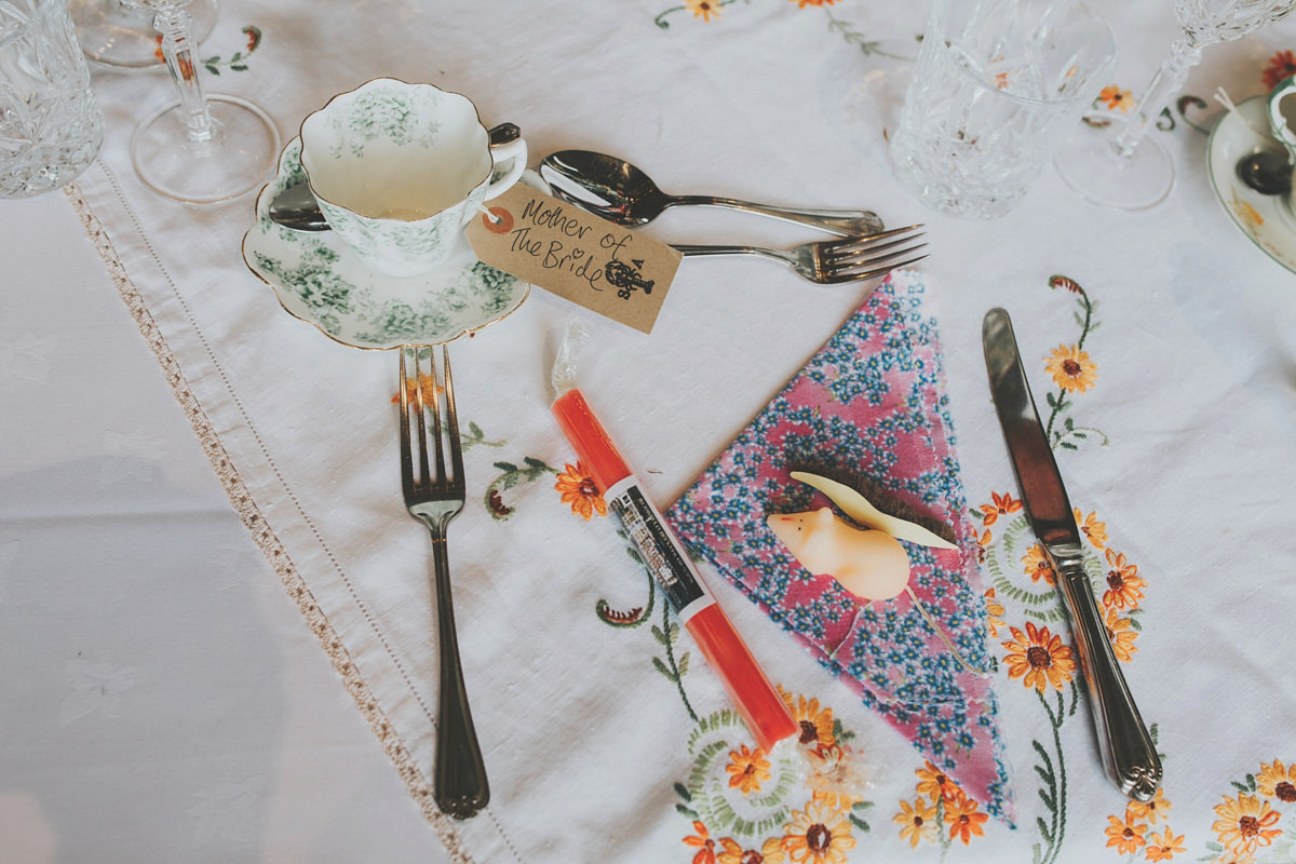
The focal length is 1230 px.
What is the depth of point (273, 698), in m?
0.504
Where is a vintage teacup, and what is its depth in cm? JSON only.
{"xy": [403, 171], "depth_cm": 57.7}
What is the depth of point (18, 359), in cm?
55.1
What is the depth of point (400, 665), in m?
0.511
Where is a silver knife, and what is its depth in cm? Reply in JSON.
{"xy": [1067, 565], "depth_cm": 55.2}
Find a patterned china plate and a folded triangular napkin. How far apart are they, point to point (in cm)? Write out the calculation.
Patterned china plate: at (369, 293), depth ≈ 56.2 cm
Folded triangular napkin: at (915, 469), depth ≈ 56.7 cm
Gap across the image ≈ 26.3 cm
Depth gap = 56.7 − 56.2 = 0.5 cm
Distance = √(gap across the image² + depth gap²) = √(26.3² + 0.5²) = 26.3 cm
